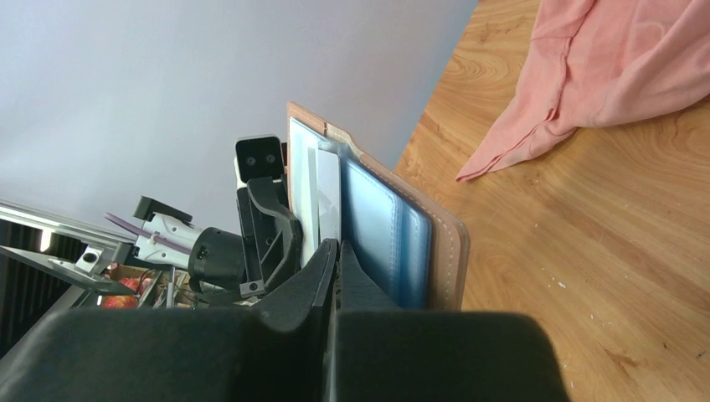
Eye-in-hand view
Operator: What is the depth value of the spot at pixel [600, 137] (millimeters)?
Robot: Somewhere near 328 mm.
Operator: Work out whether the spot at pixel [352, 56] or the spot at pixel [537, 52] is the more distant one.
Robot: The spot at pixel [352, 56] is the farther one.
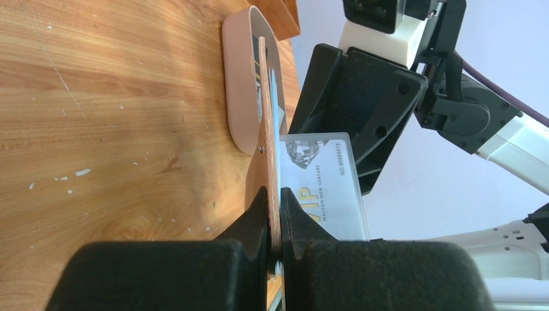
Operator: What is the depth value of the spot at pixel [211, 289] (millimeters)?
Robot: Somewhere near 32 mm.
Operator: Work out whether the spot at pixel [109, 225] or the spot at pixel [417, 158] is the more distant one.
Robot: The spot at pixel [417, 158] is the farther one.
